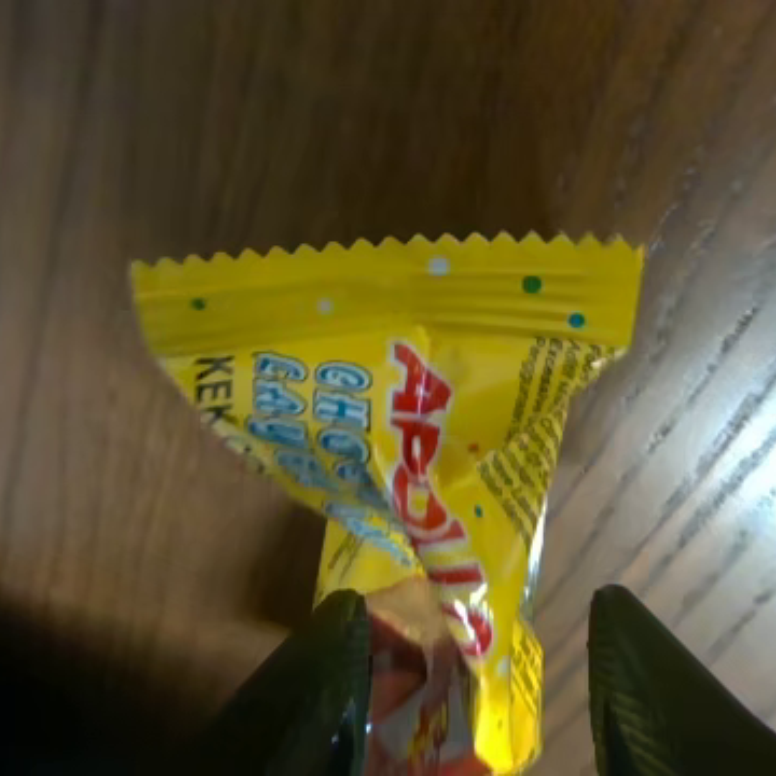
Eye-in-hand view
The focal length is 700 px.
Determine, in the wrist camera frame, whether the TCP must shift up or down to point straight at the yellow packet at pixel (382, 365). up
